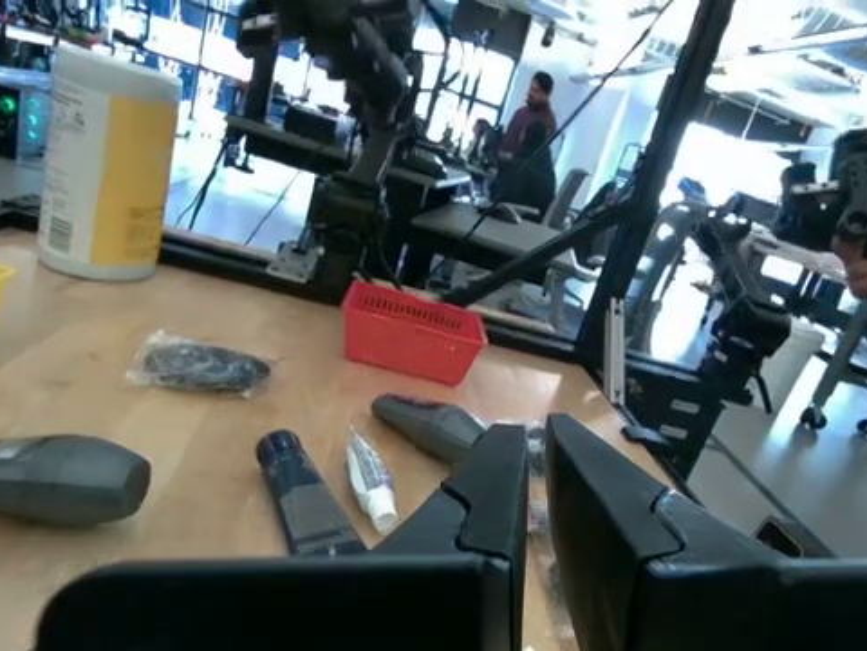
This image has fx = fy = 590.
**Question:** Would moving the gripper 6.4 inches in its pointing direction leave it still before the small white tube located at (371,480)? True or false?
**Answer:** True

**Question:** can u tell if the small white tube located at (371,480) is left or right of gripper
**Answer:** left

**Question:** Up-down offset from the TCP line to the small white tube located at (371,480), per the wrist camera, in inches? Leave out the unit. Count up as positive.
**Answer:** -6.6

